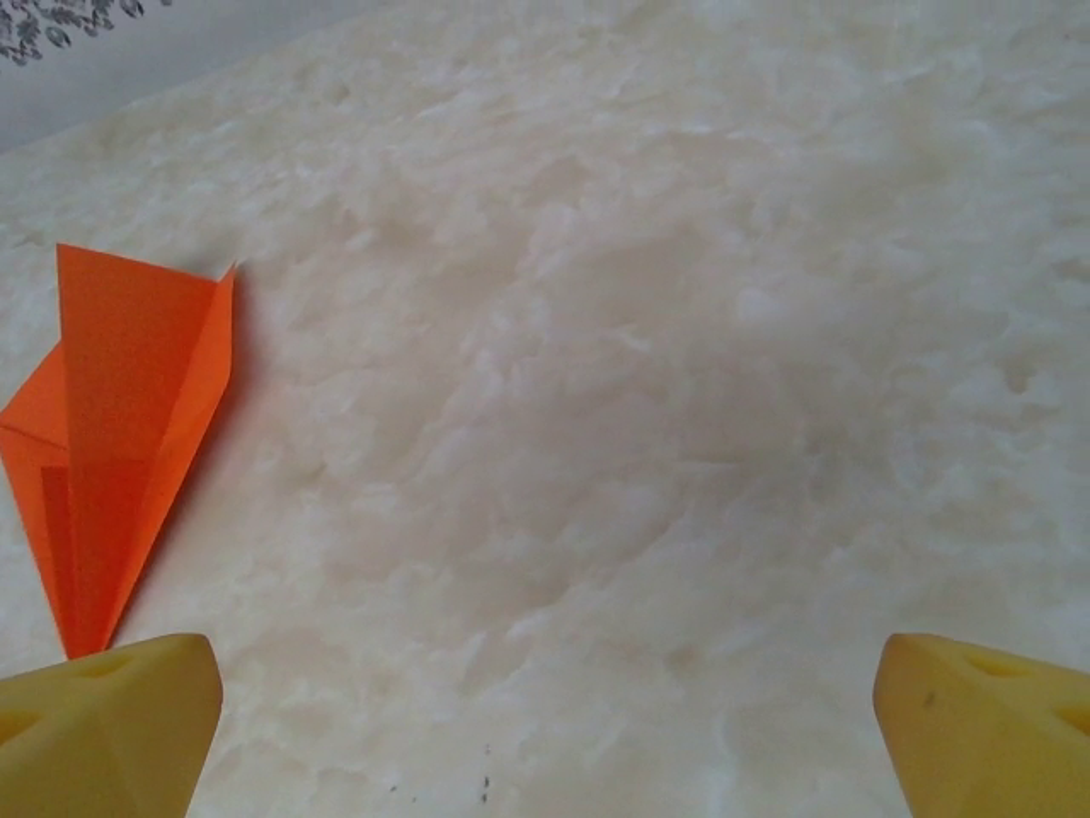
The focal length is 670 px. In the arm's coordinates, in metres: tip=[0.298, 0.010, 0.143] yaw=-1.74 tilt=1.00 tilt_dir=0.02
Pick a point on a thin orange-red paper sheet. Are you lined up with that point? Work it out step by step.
Thin orange-red paper sheet: at (104, 430)
Where the gripper would land if lowered vertically: (669, 739)
Gap right in the image ≈ -0.229 m
Gap up in the image ≈ 0.123 m
Image right, in the arm's axes = (cos(yaw), sin(yaw)) = (cos(-1.74), sin(-1.74)) = (-0.168, -0.986)
Image up, in the arm's axes = (-sin(yaw), cos(yaw)) = (0.986, -0.168)
Move = gap right × image right + gap up × image up = -0.229 × (-0.168, -0.986) + 0.123 × (0.986, -0.168) = (0.160, 0.205) m
Target = tip + move = (0.298, 0.010) + (0.160, 0.205) = (0.458, 0.215) m
Length of the move = √(0.160² + 0.205²) = 0.260 m
Lined up (within 0.02 m)? 0.260 ≥ 0.02, so no
